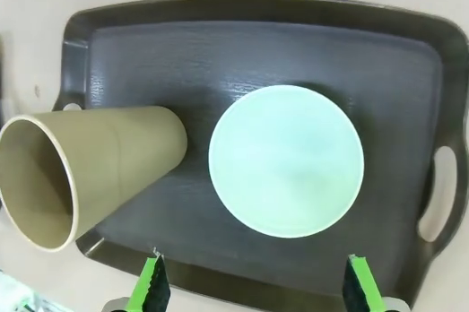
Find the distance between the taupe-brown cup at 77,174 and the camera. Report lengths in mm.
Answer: 157
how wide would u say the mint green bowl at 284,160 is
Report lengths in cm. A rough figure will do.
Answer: 11
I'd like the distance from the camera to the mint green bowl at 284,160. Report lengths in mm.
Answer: 277
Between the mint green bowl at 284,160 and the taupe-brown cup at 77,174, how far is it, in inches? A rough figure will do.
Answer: 7
